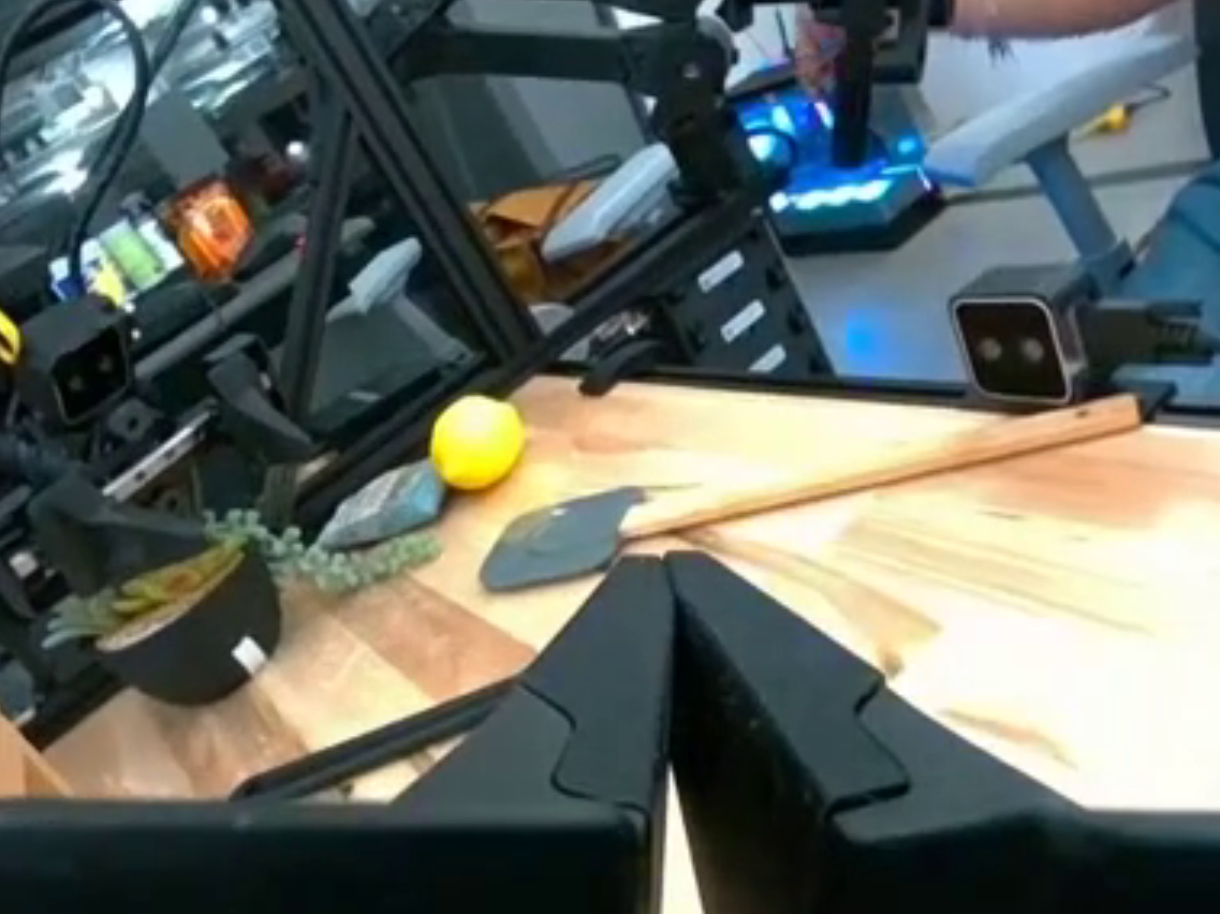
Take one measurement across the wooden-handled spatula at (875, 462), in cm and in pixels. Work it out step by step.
Physical size ≈ 29.6 cm
Edge pixels: (483, 561), (1130, 399)
Apparent size = sqrt((1130 - 483)^2 + (561 - 399)^2) = 667 px
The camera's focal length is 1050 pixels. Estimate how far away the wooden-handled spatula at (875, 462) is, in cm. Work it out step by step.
Depth = focal length * physical size / apparent size = 1050 * 29.6 / 667 = 46.6 cm
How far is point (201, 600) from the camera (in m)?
0.544
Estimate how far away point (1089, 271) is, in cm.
36.4
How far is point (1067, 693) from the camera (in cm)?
28.0
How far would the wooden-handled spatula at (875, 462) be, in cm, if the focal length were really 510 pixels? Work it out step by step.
Depth = focal length * physical size / apparent size = 510 * 29.6 / 667 = 22.6 cm
